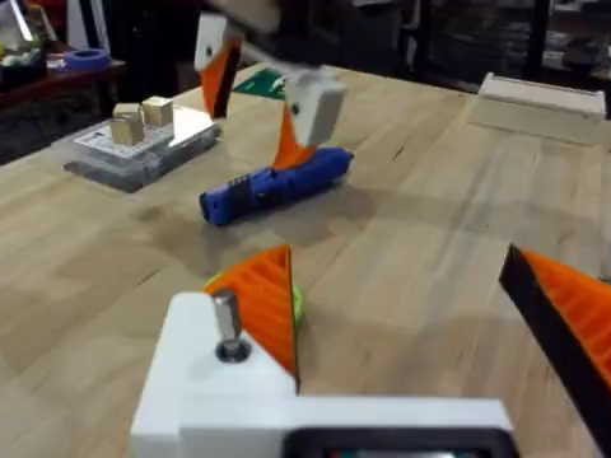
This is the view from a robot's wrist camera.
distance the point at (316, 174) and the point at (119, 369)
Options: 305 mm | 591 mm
305 mm
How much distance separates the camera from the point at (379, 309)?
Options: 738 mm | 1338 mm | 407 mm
407 mm
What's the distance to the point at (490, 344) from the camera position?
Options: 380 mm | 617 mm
380 mm
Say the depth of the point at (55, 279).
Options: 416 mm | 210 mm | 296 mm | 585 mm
416 mm
